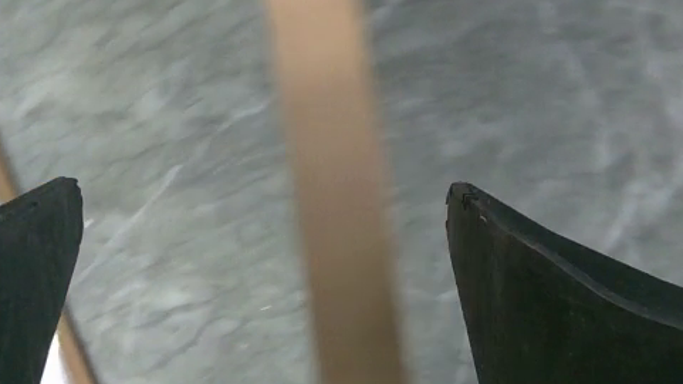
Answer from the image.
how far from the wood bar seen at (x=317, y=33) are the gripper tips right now From the end effector fingertips to the wood bar seen at (x=317, y=33) it is 41 millimetres.
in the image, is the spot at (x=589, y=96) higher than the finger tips Yes.
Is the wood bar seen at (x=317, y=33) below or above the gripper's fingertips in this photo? In the photo, the wood bar seen at (x=317, y=33) is above the gripper's fingertips.
